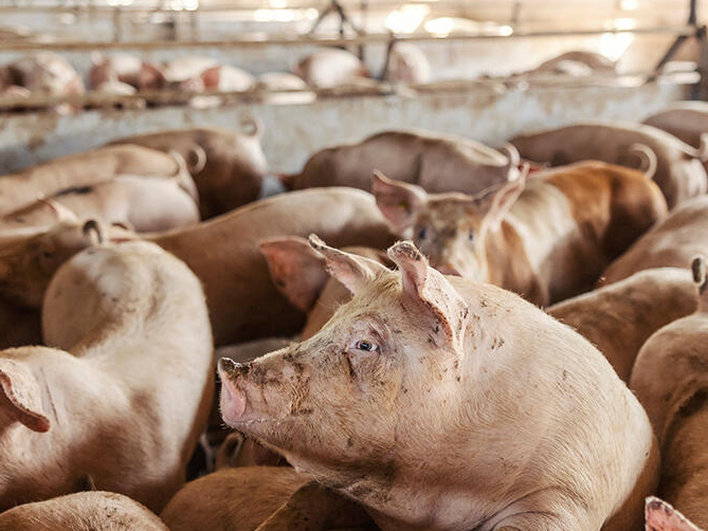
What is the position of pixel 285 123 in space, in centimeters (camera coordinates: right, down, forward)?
(-42, -87, 650)

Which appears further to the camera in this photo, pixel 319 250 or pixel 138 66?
pixel 138 66

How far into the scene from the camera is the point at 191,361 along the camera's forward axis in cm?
336

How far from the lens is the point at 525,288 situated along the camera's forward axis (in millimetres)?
4227

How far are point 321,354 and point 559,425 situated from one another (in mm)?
529

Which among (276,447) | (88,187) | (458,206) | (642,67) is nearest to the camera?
(276,447)

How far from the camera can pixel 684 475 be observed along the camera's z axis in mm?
2472

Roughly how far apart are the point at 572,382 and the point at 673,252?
217 cm

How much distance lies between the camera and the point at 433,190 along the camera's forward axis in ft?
18.7

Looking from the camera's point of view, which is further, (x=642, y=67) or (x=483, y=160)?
(x=642, y=67)

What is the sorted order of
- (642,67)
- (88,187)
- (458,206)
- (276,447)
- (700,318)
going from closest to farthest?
(276,447), (700,318), (458,206), (88,187), (642,67)

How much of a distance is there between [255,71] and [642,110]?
18.9 feet

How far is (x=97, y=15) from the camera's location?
15.1 m

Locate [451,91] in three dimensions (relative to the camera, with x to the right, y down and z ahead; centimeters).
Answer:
(69, -124, 758)

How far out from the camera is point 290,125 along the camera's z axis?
6520 millimetres

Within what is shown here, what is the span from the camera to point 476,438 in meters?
2.12

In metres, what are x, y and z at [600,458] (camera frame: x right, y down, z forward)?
(0.52, 0.40, 2.21)

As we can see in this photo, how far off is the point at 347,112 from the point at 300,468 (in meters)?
4.70

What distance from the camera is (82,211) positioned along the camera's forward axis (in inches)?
192

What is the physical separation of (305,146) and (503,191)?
9.63ft

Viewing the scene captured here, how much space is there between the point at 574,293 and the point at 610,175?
84 centimetres

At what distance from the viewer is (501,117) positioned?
699 cm

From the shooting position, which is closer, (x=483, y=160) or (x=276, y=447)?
(x=276, y=447)
